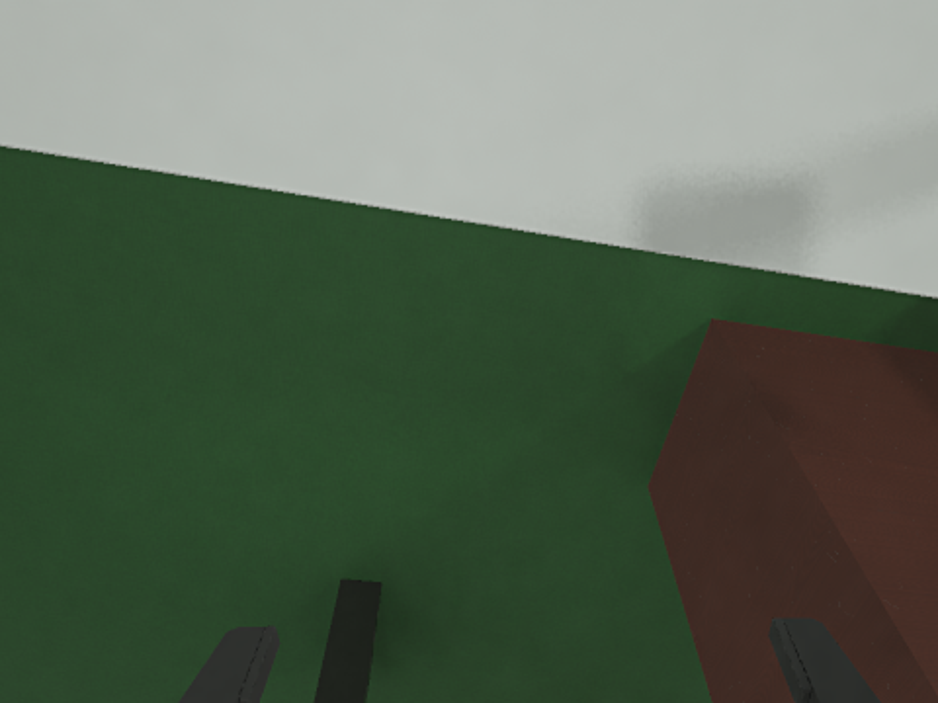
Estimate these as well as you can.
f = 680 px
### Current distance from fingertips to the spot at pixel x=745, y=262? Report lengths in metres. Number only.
0.353

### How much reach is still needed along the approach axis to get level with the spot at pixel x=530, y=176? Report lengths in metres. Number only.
0.310

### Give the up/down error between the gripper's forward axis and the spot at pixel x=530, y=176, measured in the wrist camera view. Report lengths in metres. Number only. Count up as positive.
0.001

